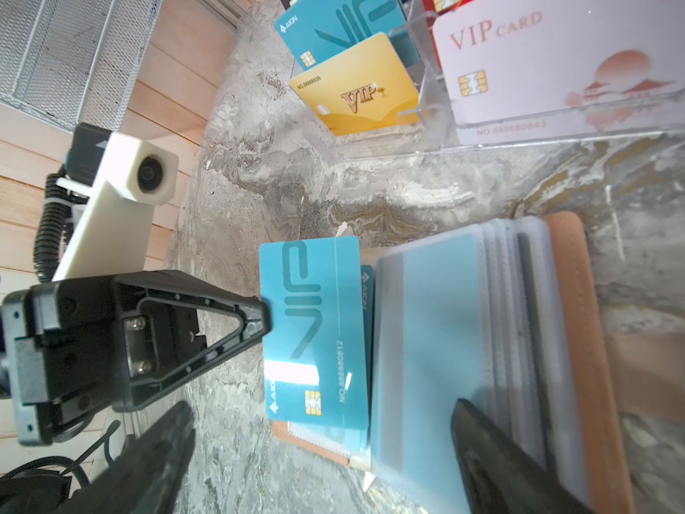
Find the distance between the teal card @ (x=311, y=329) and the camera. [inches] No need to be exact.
6 inches
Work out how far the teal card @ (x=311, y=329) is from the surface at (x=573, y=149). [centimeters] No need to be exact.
13 centimeters
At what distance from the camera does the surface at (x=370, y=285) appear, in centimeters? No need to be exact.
15 centimeters
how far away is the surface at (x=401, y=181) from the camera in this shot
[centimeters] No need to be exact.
18 centimeters
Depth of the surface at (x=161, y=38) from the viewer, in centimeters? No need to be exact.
53 centimeters
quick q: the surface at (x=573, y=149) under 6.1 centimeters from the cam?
no
